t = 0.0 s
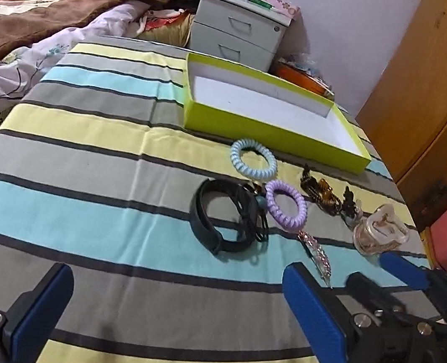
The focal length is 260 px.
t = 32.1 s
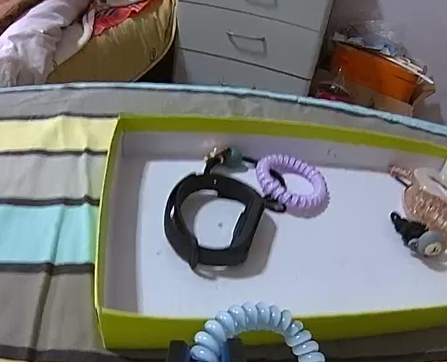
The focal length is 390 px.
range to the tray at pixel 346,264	222 mm
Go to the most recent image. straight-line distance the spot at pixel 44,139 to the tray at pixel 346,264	232 mm
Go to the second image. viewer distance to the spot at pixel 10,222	209 mm
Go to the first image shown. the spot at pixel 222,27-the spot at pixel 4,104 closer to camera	The spot at pixel 4,104
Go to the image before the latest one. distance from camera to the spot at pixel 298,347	155 mm
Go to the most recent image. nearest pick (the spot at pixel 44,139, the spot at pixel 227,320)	The spot at pixel 227,320
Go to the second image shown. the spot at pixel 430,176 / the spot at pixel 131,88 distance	266 mm
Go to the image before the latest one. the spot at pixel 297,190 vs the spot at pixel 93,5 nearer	The spot at pixel 297,190
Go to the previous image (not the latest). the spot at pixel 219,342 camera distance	140 mm
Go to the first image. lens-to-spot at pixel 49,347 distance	96 mm
